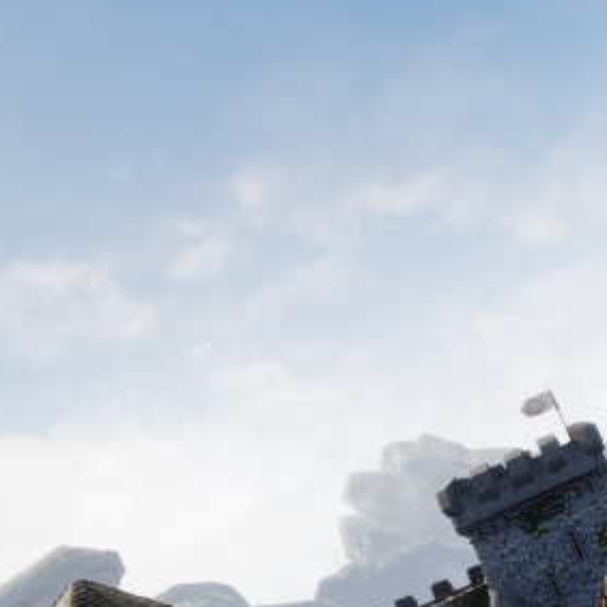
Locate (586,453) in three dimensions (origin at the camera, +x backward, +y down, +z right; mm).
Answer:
(-45003, 9956, 19384)

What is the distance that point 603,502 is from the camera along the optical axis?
146 feet

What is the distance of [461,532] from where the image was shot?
47.5 m

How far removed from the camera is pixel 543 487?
150 feet

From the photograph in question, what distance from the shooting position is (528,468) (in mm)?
45906

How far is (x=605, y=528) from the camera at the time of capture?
145 feet

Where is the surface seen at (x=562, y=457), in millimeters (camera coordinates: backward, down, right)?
(-45202, 10188, 17768)

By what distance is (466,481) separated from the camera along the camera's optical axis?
55321 millimetres

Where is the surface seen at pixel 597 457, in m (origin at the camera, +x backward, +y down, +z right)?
(-44.74, 10.22, 20.03)

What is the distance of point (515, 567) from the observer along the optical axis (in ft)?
151

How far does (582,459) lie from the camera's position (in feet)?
148

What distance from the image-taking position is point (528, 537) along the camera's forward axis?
1811 inches
